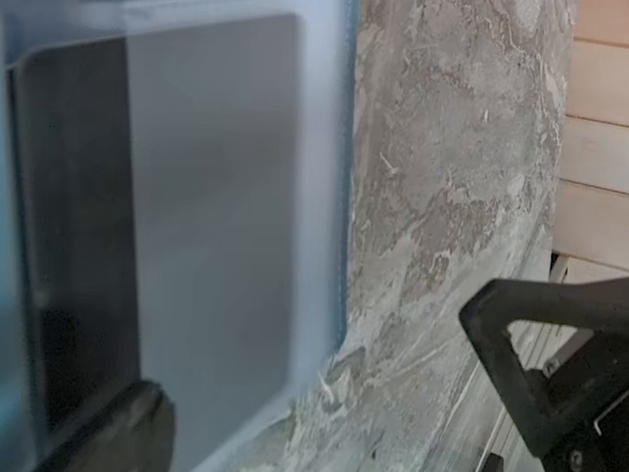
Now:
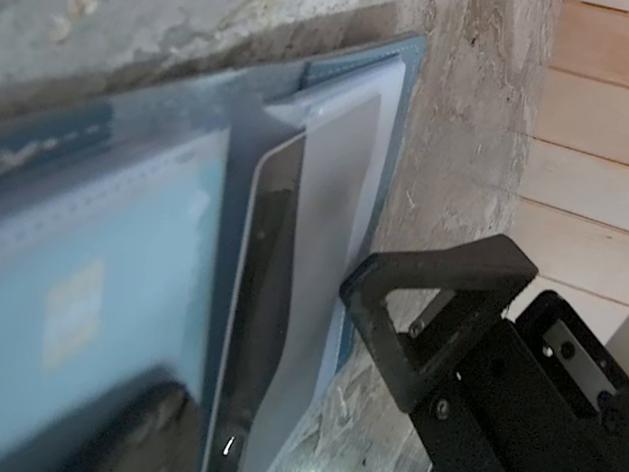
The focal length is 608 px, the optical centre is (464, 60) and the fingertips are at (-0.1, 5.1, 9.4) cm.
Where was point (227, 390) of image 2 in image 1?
[63, 335]
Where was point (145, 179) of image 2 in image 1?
out of view
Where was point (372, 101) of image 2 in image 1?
[273, 22]
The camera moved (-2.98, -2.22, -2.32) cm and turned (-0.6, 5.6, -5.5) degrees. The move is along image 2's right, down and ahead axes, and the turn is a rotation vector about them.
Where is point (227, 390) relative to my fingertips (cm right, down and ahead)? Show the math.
Match in image 1: (63, 335)
Lens distortion: small
Without the rotation = (63, 335) rotated by (0.6, -5.6, 5.5) degrees = (-53, 303)
Disparity in x = -53 − 227 = -280 px
Pixels from centre = -53 − 464 = -517 px
Depth = (focal length × move right − pixels from centre × move ahead) / disparity = (608 × (-2.98) − (-517) × (-2.32)) / (-280) = (-1811.84 − 1199.44) / (-280) = -3011.28 / (-280) = 10.8 cm
Right of the camera ≈ -4.2 cm
Down from the camera ≈ 5.5 cm
From the fingertips = (right, down, depth) − fingertips = (-4.2, 5.5, 10.8) − (-0.1, 5.1, 9.4) = (-4.1, 0.4, 1.4) cm
Would closing now pinch that exact spot? maybe
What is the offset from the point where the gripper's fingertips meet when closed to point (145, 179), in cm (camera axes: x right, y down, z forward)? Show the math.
Match in image 1: out of view, so can't triangulate
Depth by eye ≈ 7.9 cm
Right of the camera = (x − centre x) × depth / focal length = (145 − 464) × 7.9 / 608 = -4.1 cm
Down from the camera = (y − centre y) × depth / focal length = (179 − 60) × 7.9 / 608 = 1.5 cm
From the fingertips = (right, down, depth) − fingertips = (-4.1, 1.5, 7.9) − (-0.1, 5.1, 9.4) = (-4.0, -3.6, -1.5) cm
Would closing now pinch that exact spot? no
